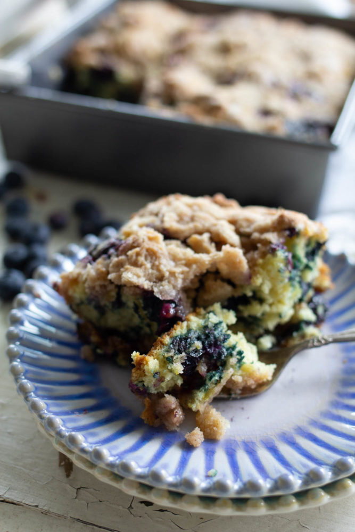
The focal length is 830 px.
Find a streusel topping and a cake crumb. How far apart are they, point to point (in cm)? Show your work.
Streusel topping: at (192, 244), depth ≈ 28.3 cm
Cake crumb: at (163, 412), depth ≈ 25.6 cm
Difference in the image plane ≈ 5.3 cm
Depth difference = 28.3 − 25.6 = 2.7 cm
Straight-line distance = √(difference in the image plane² + depth difference²) = √(5.3² + 2.7²) = 5.9 cm
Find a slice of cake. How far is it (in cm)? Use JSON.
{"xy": [201, 275], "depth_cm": 28.1}
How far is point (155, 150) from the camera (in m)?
0.389
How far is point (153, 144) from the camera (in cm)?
38.7
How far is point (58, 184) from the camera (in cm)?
42.4
